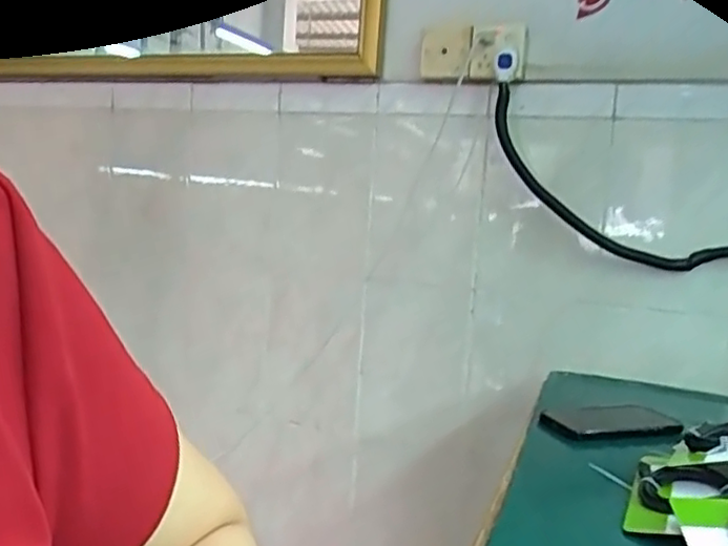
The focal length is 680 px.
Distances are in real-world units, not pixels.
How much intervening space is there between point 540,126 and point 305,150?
0.454 metres

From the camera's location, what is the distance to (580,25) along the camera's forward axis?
3.693 ft

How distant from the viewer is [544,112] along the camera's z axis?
1.299m

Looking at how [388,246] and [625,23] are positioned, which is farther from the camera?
[388,246]

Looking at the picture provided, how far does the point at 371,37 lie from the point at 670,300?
701 millimetres

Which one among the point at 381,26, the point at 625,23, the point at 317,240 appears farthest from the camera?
the point at 317,240

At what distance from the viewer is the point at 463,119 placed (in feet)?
3.867

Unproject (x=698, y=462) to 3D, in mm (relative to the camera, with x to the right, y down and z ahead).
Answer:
(307, 174, 628)

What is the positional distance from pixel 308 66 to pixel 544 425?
2.624 feet

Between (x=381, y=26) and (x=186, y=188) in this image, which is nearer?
(x=381, y=26)

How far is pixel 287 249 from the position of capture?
4.436 ft

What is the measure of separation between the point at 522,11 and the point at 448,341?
574mm

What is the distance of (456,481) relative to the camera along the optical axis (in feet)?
3.849

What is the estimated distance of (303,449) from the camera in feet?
4.263

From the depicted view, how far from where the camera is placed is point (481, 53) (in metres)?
1.108

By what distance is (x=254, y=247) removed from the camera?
137.3cm

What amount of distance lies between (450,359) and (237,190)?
0.538 m

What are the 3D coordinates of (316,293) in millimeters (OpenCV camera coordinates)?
(-92, 40, 1329)

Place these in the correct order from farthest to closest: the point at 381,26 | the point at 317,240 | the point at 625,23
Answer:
the point at 317,240 → the point at 381,26 → the point at 625,23

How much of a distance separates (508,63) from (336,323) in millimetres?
561

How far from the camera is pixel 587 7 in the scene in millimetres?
1100

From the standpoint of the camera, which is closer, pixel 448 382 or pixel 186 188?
pixel 448 382

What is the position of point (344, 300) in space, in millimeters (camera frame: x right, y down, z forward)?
(-38, 53, 1302)
